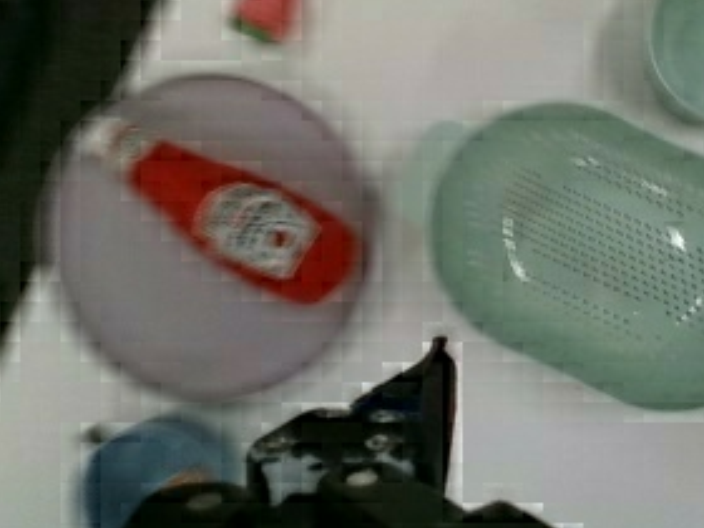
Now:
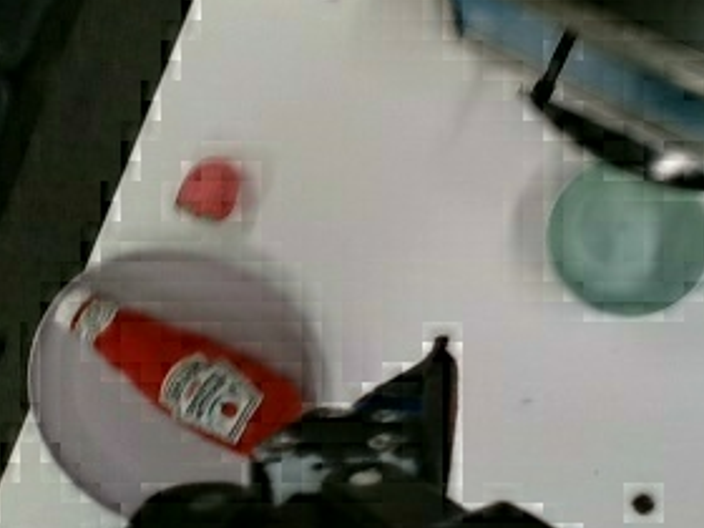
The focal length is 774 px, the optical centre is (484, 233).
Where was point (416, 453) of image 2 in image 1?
on the gripper
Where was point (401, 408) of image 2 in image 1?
on the gripper
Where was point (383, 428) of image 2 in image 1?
on the gripper
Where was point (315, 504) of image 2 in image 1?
on the gripper
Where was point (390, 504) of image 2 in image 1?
on the gripper
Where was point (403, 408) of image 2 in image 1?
on the gripper
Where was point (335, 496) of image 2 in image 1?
on the gripper
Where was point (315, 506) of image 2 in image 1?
on the gripper
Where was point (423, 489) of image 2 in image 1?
on the gripper
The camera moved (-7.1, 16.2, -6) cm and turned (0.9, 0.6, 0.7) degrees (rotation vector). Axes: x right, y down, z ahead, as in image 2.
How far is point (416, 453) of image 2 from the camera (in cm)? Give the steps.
In image 1: it moves with the camera, so can't triangulate
Estimated depth ≈ 11.1 cm
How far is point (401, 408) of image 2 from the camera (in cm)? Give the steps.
In image 1: it moves with the camera, so can't triangulate
Estimated depth ≈ 12.6 cm
